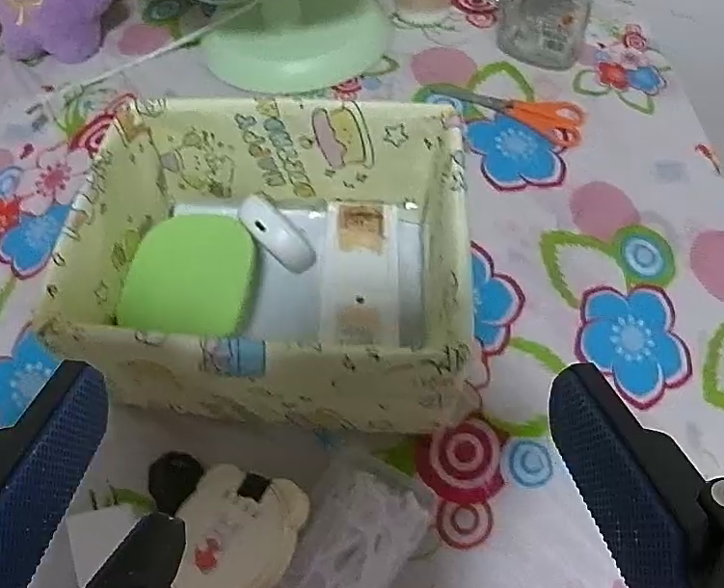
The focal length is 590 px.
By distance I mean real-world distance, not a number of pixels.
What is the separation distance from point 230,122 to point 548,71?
301mm

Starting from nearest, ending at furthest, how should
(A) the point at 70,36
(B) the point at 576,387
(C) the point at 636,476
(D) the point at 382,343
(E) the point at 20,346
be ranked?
(C) the point at 636,476, (B) the point at 576,387, (D) the point at 382,343, (E) the point at 20,346, (A) the point at 70,36

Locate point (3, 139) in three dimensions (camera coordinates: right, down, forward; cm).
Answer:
(-32.1, -12.9, 44.8)

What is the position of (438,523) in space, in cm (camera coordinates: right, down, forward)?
(4.0, 12.1, 29.4)

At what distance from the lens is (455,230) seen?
10.64 inches

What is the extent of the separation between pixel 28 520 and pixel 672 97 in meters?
0.548

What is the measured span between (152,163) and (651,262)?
0.335 meters

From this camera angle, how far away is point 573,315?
35.5 centimetres

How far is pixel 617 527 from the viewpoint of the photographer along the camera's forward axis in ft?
0.288

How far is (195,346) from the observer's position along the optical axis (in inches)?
9.37

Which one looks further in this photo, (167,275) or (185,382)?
(167,275)

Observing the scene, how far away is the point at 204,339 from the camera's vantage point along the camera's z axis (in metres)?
0.239

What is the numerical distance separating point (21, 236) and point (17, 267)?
28 mm

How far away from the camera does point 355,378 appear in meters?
0.247

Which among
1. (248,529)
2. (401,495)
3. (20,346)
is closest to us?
(248,529)

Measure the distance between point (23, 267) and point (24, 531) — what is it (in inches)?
14.22

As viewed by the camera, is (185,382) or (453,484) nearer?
(185,382)

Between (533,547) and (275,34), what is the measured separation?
43.7cm

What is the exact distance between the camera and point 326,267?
0.341 meters

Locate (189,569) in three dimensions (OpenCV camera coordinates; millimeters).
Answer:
(-81, 137, 260)

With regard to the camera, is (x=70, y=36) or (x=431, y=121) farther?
(x=70, y=36)

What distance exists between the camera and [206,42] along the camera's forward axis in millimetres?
485

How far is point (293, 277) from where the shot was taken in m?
0.364
